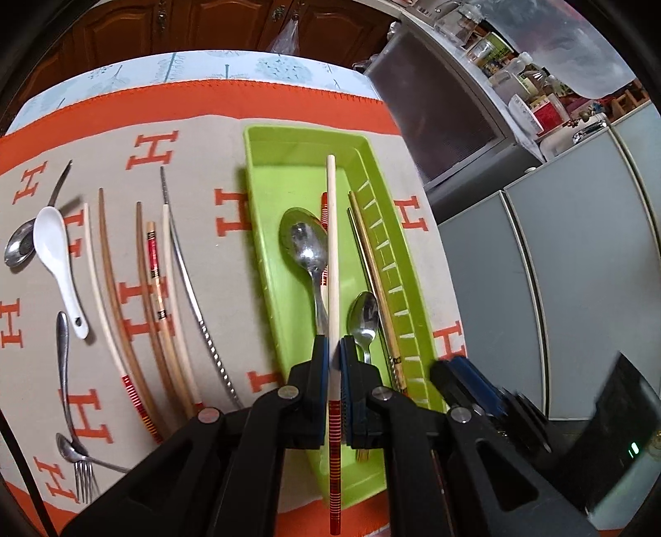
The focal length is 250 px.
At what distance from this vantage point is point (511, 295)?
47.1 cm

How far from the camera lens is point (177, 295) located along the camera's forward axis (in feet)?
0.530

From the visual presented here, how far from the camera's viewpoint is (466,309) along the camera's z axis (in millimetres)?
593

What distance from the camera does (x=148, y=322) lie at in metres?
0.147

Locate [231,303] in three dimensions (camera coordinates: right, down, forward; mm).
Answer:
(-72, 18, 178)

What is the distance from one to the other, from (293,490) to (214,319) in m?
0.156

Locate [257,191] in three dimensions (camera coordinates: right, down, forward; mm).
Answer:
(-62, -77, 206)

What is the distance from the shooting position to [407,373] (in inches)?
8.21

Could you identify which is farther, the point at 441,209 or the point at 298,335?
the point at 441,209

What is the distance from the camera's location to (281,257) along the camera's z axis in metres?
0.200

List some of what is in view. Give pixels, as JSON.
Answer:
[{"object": "white ceramic spoon", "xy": [58, 256]}, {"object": "green tray", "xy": [264, 223]}]

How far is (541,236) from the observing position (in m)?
0.391

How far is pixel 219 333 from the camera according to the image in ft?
0.553

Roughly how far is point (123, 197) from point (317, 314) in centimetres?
19.7

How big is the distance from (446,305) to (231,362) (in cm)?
21.9

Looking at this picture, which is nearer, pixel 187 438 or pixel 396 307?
pixel 187 438
